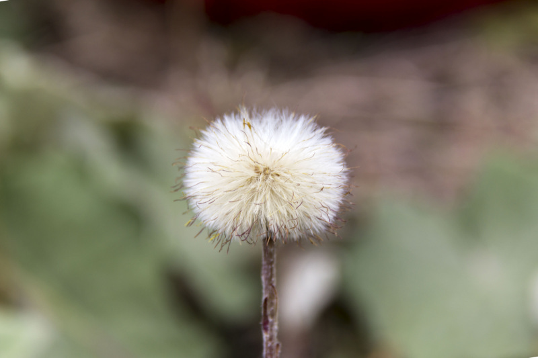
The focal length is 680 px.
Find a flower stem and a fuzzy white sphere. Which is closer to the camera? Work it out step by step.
Flower stem: at (270, 300), depth ≈ 12.9 cm
Fuzzy white sphere: at (265, 176), depth ≈ 15.1 cm
Depths: 12.9 < 15.1
Answer: flower stem
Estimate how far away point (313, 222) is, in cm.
14.3
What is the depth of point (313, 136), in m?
0.155
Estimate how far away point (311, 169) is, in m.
0.149
